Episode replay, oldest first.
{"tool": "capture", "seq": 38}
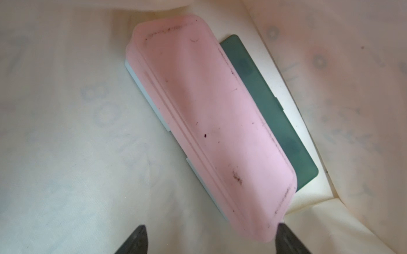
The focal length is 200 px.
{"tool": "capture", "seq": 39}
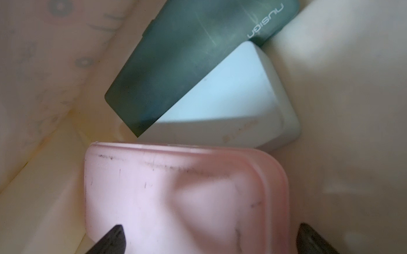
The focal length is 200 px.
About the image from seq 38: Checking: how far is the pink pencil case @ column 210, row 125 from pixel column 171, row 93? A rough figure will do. Approx. 4 cm
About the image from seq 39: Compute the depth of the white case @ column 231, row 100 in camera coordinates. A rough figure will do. Approx. 12 cm
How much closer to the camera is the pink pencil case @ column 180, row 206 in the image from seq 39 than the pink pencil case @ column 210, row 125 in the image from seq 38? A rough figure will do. 7 cm
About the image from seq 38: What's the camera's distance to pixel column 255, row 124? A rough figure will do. Approx. 19 cm
